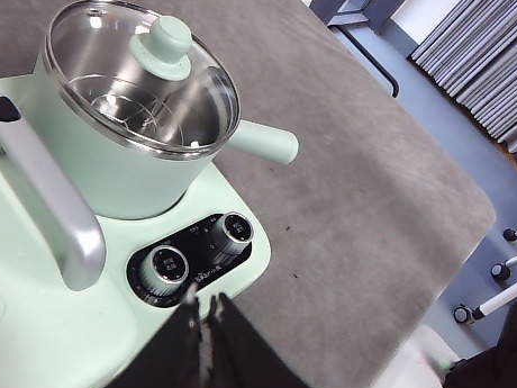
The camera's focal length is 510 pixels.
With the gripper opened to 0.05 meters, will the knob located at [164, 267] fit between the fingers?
yes

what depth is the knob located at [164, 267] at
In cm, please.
Close to 37.8 centimeters.

